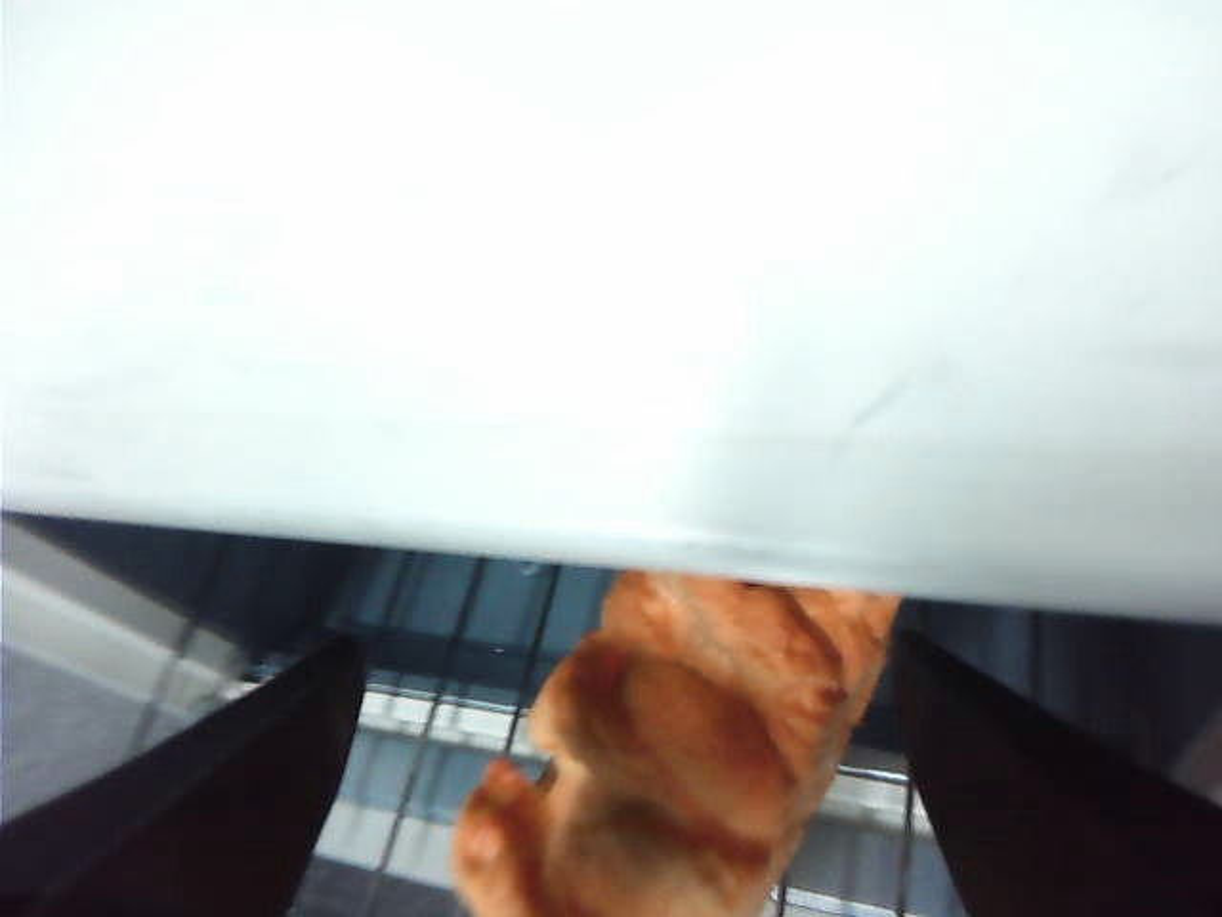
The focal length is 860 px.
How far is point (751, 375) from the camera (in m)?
0.080
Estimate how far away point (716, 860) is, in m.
0.145
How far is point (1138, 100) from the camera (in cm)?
6.8
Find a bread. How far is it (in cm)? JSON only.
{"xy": [694, 725], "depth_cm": 15.1}
